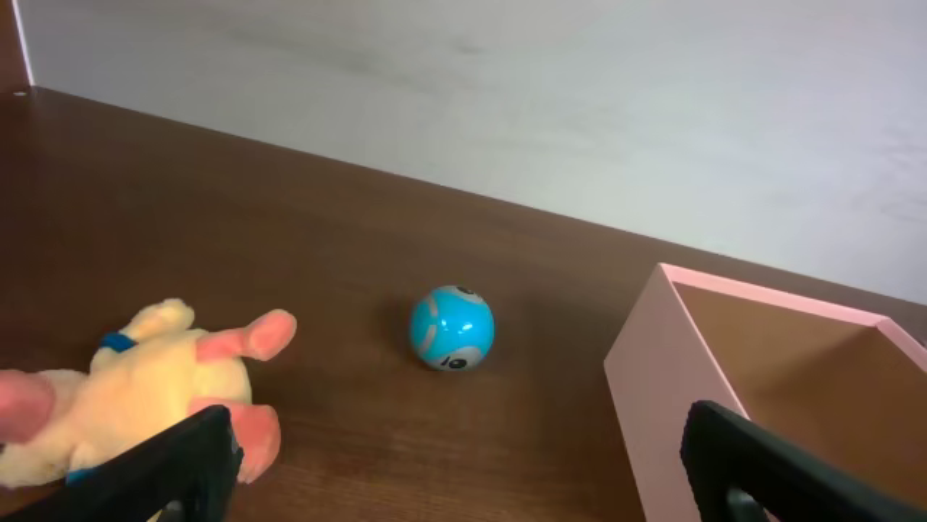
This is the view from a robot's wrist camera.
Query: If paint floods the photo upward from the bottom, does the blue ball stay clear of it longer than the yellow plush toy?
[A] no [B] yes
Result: B
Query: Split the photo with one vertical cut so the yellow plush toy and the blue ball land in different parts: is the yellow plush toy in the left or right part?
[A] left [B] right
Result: A
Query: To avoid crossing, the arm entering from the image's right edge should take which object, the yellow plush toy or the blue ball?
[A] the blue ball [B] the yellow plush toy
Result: A
